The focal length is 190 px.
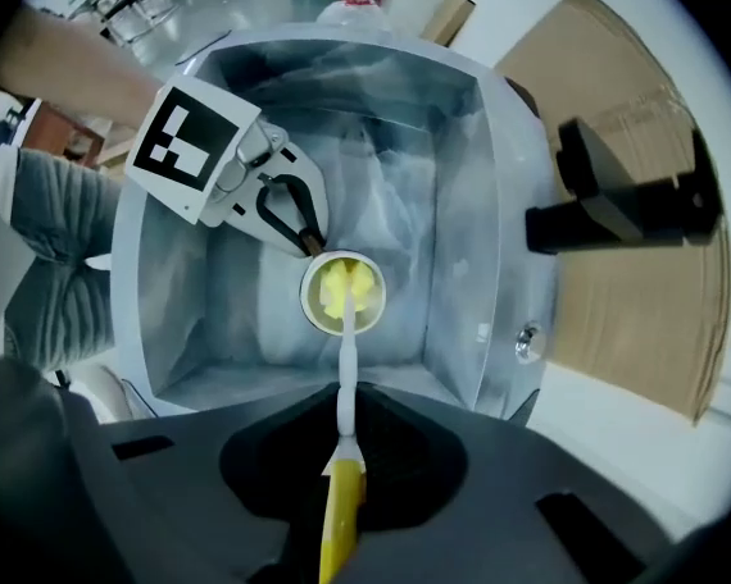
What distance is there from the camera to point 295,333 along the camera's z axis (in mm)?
262

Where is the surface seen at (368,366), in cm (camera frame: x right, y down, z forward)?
(0.6, 11.6, 28.9)

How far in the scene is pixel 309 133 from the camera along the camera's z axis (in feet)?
0.777

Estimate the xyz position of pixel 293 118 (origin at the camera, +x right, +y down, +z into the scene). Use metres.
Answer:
(-0.110, -0.275, 0.228)

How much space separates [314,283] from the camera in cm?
19.8

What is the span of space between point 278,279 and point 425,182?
0.890 ft

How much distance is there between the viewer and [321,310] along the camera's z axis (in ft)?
0.659

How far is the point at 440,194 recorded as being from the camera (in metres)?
0.271

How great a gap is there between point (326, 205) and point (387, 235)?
0.117 meters

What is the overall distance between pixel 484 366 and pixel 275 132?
279 millimetres

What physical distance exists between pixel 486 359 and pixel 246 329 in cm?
29.9

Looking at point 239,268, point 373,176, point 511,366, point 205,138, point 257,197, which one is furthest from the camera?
point 373,176

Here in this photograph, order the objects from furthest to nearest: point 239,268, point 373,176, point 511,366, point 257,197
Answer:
point 373,176, point 239,268, point 511,366, point 257,197

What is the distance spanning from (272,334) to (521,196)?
35.4cm

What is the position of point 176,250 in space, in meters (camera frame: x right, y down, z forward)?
(-0.211, -0.046, 0.158)

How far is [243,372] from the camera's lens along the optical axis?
0.726 ft

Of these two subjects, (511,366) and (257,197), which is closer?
(257,197)

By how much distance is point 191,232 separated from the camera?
181 millimetres

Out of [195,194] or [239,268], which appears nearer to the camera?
[195,194]

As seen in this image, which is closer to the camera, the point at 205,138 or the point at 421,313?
the point at 205,138

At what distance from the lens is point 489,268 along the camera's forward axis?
17.8 centimetres

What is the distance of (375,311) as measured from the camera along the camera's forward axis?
217mm

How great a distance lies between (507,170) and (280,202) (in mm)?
280
